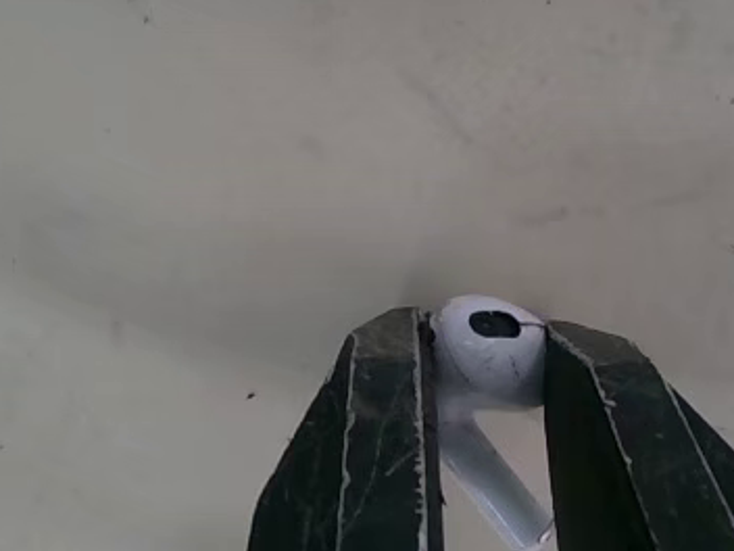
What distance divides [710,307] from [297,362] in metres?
0.058

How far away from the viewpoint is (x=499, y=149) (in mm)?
107

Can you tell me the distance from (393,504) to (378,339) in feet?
0.090

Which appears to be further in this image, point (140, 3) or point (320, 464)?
point (140, 3)

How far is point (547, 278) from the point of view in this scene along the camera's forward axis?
110 mm

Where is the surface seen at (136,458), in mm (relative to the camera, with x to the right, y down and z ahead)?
(-35, 28, 128)

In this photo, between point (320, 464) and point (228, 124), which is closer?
point (320, 464)

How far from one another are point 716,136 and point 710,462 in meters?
0.051

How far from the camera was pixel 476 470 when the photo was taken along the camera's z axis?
102 mm

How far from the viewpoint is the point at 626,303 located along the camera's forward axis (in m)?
0.109

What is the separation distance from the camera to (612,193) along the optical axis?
0.347 feet

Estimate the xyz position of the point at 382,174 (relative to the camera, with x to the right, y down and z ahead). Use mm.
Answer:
(2, -14, 109)

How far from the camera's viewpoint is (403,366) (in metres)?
0.082

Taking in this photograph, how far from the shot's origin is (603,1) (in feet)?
0.329

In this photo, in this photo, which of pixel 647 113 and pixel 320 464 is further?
pixel 647 113

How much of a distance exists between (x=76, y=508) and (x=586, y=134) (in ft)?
0.315

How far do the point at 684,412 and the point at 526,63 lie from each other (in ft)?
0.168

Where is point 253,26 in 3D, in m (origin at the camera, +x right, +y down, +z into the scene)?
(-0.015, -0.032, 0.105)

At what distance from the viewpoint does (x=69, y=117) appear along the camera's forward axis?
0.364 ft

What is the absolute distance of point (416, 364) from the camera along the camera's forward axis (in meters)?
0.083

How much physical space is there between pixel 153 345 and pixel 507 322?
2.14 inches
